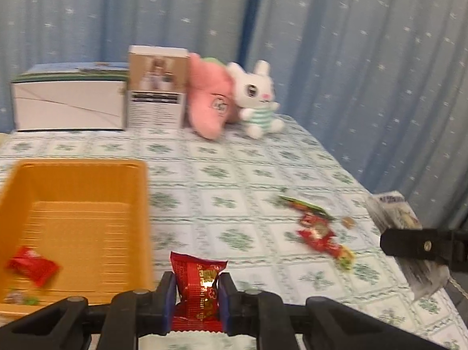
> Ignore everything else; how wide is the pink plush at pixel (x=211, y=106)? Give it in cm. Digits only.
11.2
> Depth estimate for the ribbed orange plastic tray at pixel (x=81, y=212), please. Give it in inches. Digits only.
17.2
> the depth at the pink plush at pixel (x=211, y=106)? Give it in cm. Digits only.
67.9
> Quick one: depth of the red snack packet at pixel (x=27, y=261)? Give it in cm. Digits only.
31.8
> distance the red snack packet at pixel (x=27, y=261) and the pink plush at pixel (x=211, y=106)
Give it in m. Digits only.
0.530
